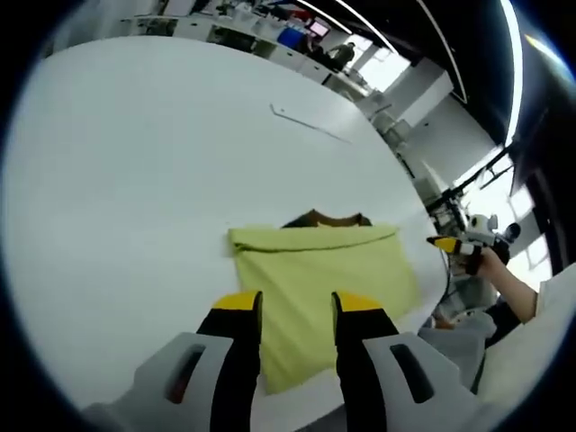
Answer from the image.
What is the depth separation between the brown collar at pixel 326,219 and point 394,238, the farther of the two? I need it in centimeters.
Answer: 10.1 centimetres
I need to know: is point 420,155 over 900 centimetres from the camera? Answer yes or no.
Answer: No
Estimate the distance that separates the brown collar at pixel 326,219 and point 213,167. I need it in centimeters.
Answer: 18.7 centimetres
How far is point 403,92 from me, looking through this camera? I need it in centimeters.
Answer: 316.9 centimetres
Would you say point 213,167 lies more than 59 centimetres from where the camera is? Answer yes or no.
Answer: No
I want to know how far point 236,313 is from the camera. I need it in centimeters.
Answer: 8.1 centimetres
